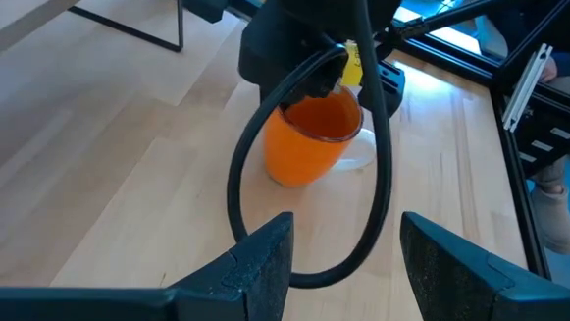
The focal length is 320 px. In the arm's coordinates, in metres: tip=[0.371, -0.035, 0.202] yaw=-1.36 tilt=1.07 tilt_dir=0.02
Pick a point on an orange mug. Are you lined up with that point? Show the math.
Orange mug: at (301, 151)
Going straight down, the gripper lands: below the image
Gap right in the image ≈ 0.015 m
Gap up in the image ≈ 0.141 m
Image right, in the arm's axes = (cos(yaw), sin(yaw)) = (cos(-1.36), sin(-1.36)) = (0.209, -0.978)
Image up, in the arm's axes = (-sin(yaw), cos(yaw)) = (0.978, 0.209)
Move = gap right × image right + gap up × image up = 0.015 × (0.209, -0.978) + 0.141 × (0.978, 0.209) = (0.141, 0.015) m
Target = tip + move = (0.371, -0.035) + (0.141, 0.015) = (0.512, -0.020) m
Length of the move = √(0.141² + 0.015²) = 0.142 m
Lined up (within 0.02 m)? 0.142 ≥ 0.02, so no
